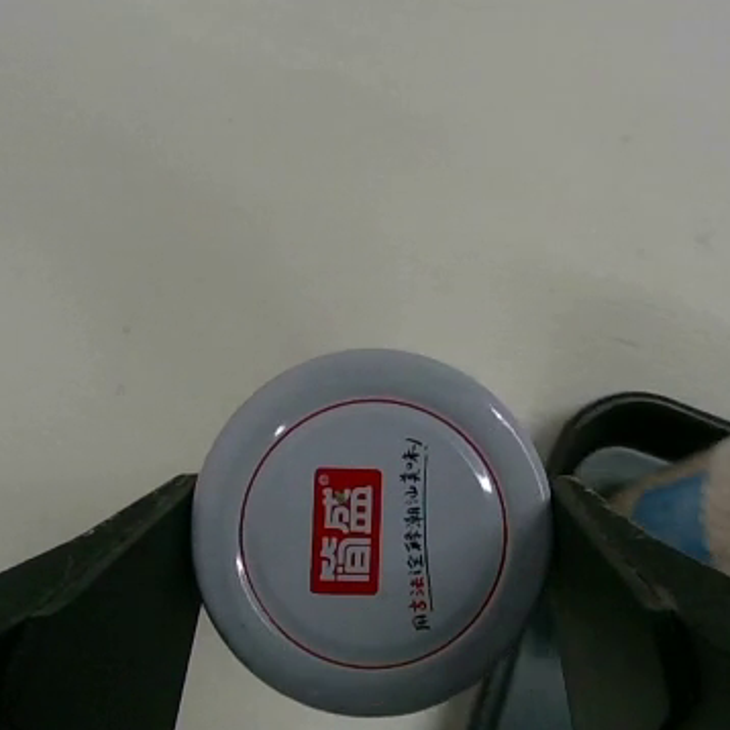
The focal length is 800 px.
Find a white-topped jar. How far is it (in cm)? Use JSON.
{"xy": [372, 518], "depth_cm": 13.1}
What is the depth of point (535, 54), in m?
0.372
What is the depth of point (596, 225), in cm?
35.2
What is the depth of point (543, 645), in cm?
30.0
